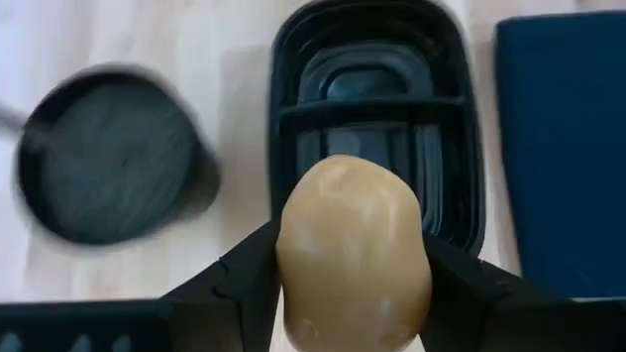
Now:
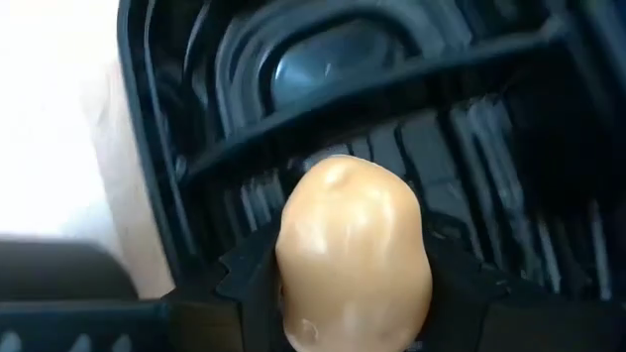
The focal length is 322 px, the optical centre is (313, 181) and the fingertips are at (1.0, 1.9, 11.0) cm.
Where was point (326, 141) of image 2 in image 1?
[348, 123]
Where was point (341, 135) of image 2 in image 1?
[357, 122]
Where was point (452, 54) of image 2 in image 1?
[421, 97]
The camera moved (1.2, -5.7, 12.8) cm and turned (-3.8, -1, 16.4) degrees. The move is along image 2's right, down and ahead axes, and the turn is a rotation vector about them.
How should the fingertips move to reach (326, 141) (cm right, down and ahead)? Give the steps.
In image 1: (348, 123)
Lens distortion: small
With the camera's turn undone = (348, 123) rotated by (3.8, 1, -16.4) degrees = (333, 92)
Disparity in y = 92 - 141 = -49 px
Pixels from centre = 92 - 181 = -89 px
Depth = (focal length · move down - pixels from centre · move ahead) / disparity = (322 · (-5.7) - (-89) · 12.8) / (-49) = (-1835.4 - (-1139.2)) / (-49) = -696.2 / (-49) = 14.2 cm
Right of the camera = (x - centre x) · depth / focal length = (326 - 313) · 14.2 / 322 = 0.6 cm
Down from the camera = (y - centre y) · depth / focal length = (141 - 181) · 14.2 / 322 = -1.8 cm
Offset = (right, down, depth) - fingertips = (0.6, -1.8, 14.2) - (1.0, 1.9, 11.0) = (-0.4, -3.7, 3.2) cm
Between the fingers? no
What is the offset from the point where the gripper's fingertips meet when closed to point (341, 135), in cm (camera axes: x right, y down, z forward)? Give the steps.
In image 1: (357, 122)
Lens distortion: small
With the camera's turn undone = (357, 122) rotated by (3.8, 1, -16.4) degrees = (342, 89)
Disparity in y = 89 - 135 = -46 px
Pixels from centre = 89 - 181 = -92 px
Depth = (focal length · move down - pixels from centre · move ahead) / disparity = (322 · (-5.7) - (-92) · 12.8) / (-46) = (-1835.4 - (-1177.6)) / (-46) = -657.8 / (-46) = 14.3 cm
Right of the camera = (x - centre x) · depth / focal length = (341 - 313) · 14.3 / 322 = 1.2 cm
Down from the camera = (y - centre y) · depth / focal length = (135 - 181) · 14.3 / 322 = -2.0 cm
Offset = (right, down, depth) - fingertips = (1.2, -2.0, 14.3) - (1.0, 1.9, 11.0) = (0.2, -3.9, 3.3) cm
Between the fingers? no
